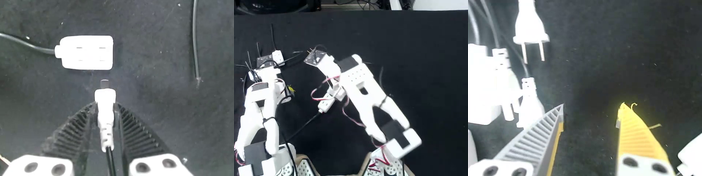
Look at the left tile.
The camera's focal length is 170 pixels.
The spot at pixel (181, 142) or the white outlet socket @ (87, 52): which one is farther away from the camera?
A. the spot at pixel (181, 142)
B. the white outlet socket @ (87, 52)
A. the spot at pixel (181, 142)
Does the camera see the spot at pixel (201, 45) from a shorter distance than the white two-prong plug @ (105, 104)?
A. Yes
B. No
B. No
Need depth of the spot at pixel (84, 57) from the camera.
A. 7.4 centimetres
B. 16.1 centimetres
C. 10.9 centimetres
B. 16.1 centimetres
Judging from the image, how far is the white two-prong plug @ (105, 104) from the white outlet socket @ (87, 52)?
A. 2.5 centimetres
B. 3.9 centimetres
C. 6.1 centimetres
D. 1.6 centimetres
C. 6.1 centimetres
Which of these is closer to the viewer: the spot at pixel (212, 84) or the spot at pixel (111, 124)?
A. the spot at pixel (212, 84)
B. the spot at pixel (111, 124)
B. the spot at pixel (111, 124)
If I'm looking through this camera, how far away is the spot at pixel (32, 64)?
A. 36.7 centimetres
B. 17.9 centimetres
B. 17.9 centimetres
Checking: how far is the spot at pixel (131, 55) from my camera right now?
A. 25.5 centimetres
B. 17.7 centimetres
B. 17.7 centimetres
